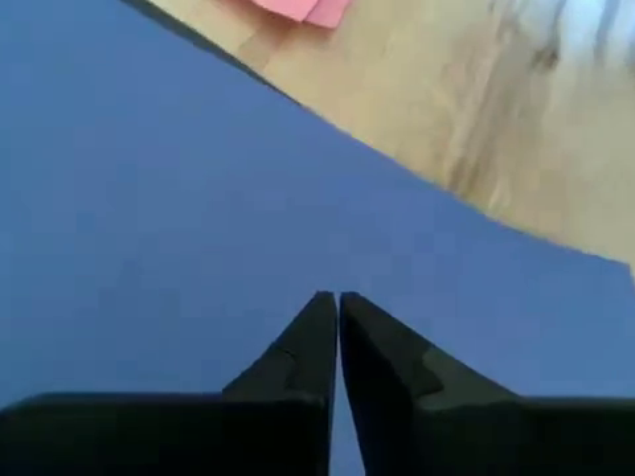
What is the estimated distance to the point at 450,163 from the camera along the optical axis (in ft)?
0.728

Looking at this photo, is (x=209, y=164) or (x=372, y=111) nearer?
(x=209, y=164)

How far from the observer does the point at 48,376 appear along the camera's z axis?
13.5cm

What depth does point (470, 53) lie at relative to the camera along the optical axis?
0.823ft

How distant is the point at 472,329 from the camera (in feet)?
0.677

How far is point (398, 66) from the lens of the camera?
225 millimetres

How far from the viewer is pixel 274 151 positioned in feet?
0.606

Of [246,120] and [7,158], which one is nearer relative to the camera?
[7,158]

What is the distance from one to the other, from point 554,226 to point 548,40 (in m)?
0.131

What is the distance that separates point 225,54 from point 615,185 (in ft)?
0.795

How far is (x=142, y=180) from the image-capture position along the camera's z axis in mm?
158

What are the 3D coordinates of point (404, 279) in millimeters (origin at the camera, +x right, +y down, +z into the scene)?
(39, 19, 197)

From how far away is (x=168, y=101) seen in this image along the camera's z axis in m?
0.169

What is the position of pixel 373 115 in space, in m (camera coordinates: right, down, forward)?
(0.027, -0.059, 0.209)

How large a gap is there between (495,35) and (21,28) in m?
0.248

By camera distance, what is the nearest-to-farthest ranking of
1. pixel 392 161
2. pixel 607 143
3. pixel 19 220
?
pixel 19 220 → pixel 392 161 → pixel 607 143

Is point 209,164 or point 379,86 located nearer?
point 209,164

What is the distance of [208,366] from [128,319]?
3.4cm

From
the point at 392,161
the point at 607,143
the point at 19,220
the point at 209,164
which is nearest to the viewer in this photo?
the point at 19,220

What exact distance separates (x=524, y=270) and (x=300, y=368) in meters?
0.196

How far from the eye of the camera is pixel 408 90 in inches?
8.78

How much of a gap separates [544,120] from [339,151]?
0.142m

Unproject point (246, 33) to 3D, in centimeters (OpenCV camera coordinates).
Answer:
(-3.2, -9.2, 19.2)
